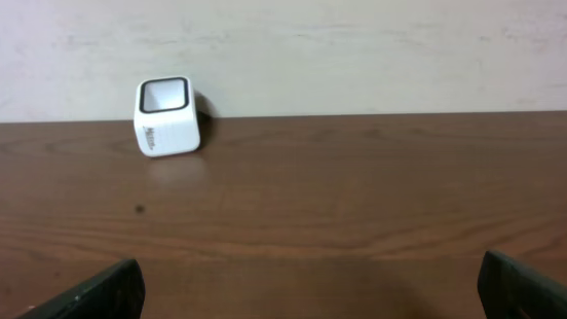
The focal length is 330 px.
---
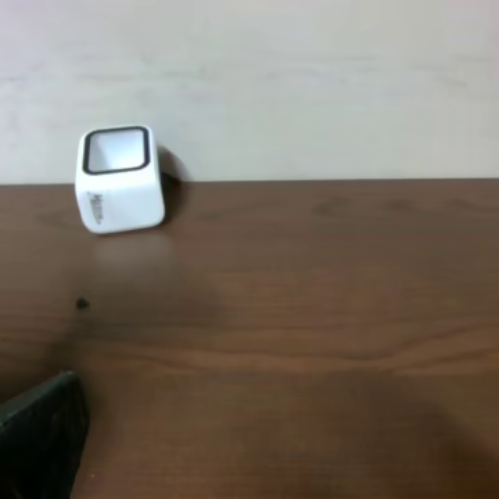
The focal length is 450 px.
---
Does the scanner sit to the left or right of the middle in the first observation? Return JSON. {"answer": "left"}
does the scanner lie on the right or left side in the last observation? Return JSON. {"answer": "left"}
